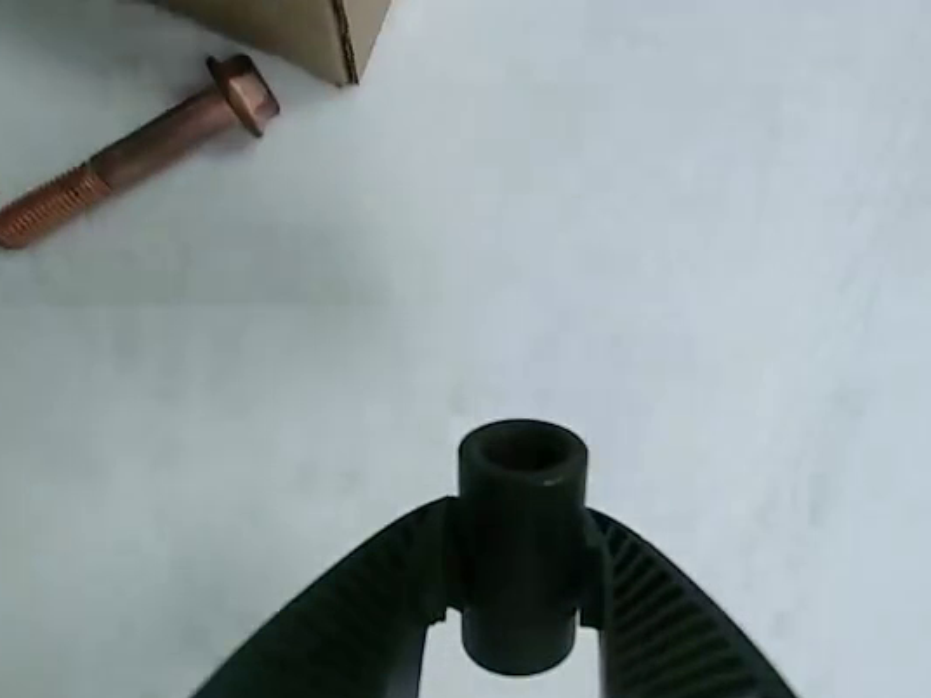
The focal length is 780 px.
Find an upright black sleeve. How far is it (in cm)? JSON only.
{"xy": [521, 540], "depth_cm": 11.8}
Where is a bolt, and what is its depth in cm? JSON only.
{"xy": [132, 151], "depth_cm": 19.2}
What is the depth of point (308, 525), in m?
0.206
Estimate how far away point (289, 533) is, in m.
0.206
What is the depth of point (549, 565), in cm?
12.2
